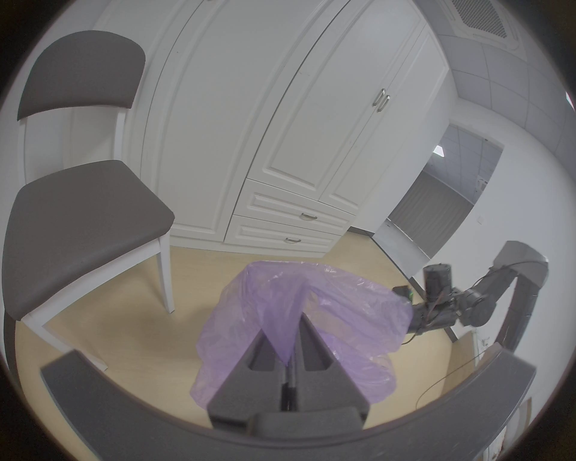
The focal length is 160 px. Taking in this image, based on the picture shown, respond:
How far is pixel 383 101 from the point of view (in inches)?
20.56

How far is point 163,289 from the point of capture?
37.0 centimetres

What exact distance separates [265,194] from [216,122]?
0.349 metres

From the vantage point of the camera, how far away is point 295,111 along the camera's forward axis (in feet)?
1.572

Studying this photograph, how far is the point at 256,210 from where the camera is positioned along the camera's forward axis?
71.2cm

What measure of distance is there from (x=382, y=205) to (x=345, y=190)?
5.368 ft

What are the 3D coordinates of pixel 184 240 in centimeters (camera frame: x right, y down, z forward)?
(-50.9, 4.6, 68.3)

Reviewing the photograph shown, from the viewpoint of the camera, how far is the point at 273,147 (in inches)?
21.60

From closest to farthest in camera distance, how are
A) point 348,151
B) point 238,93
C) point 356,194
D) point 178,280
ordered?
point 238,93 → point 178,280 → point 348,151 → point 356,194

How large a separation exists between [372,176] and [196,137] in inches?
35.78

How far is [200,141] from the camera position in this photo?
0.439 meters

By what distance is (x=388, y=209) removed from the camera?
7.269ft

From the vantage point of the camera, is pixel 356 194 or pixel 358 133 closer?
pixel 358 133

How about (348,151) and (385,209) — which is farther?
(385,209)

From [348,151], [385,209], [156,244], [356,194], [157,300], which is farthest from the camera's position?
[385,209]

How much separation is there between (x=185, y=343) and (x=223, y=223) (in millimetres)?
517

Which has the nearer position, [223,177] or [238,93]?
[238,93]

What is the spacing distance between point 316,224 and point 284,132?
554 mm

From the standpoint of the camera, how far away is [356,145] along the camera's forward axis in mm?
658

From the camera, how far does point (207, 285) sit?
0.629 meters

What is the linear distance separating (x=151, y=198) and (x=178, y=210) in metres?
0.343

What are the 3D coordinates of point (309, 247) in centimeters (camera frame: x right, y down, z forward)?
(14.7, 11.4, 106.8)

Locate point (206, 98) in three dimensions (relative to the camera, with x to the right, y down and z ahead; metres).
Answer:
(-0.252, -0.411, 0.357)
